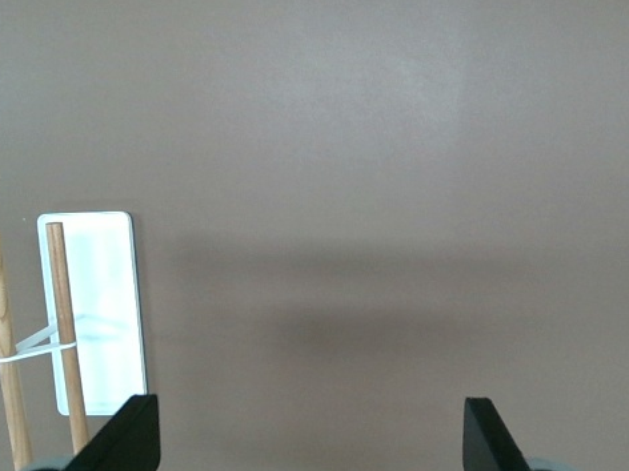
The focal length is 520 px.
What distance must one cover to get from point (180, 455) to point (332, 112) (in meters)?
0.435

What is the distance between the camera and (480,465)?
131mm

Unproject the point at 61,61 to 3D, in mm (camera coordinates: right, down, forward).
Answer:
(-274, -189, 568)

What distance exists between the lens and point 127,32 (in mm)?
554

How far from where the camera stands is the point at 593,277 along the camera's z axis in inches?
21.19

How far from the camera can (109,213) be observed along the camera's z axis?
0.586 meters

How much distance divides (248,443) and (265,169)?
0.318 metres

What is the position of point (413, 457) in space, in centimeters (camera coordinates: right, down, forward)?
(11.4, 25.3, 59.3)

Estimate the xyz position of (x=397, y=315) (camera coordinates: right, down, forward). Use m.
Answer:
(0.093, 0.088, 0.569)

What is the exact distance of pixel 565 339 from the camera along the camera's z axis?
1.812 feet

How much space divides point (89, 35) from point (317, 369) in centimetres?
44.2

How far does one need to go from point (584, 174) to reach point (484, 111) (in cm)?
12.6

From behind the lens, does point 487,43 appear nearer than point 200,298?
Yes

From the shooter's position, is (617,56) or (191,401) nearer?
(617,56)

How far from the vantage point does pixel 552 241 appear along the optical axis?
21.16 inches

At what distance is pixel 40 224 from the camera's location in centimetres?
59.8

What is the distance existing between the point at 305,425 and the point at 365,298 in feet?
0.541

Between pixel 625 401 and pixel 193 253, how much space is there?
50.6 cm

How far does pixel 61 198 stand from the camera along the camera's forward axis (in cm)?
59.2

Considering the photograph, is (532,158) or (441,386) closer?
(532,158)

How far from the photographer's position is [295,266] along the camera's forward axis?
57.4 cm

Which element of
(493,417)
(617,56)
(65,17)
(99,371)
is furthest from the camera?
(99,371)

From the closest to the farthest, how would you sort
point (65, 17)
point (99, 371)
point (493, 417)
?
point (493, 417), point (65, 17), point (99, 371)
